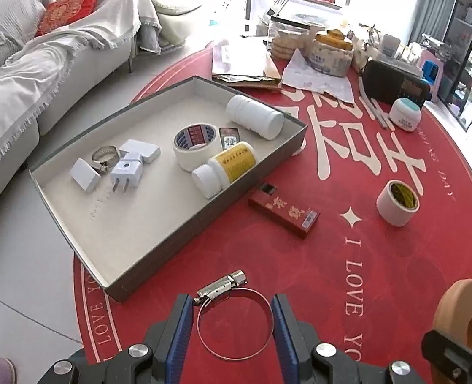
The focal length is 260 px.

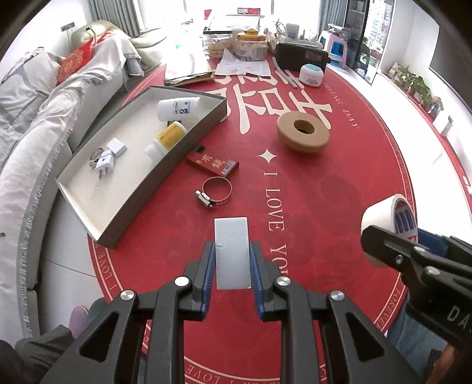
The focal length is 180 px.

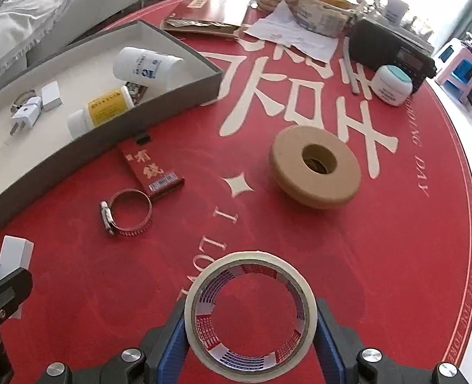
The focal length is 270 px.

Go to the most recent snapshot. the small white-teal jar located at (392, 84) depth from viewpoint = 325 mm.
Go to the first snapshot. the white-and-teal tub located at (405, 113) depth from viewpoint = 394 mm.
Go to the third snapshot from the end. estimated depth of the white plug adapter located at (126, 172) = 256 mm.
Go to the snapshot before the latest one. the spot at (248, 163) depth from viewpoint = 243 mm.
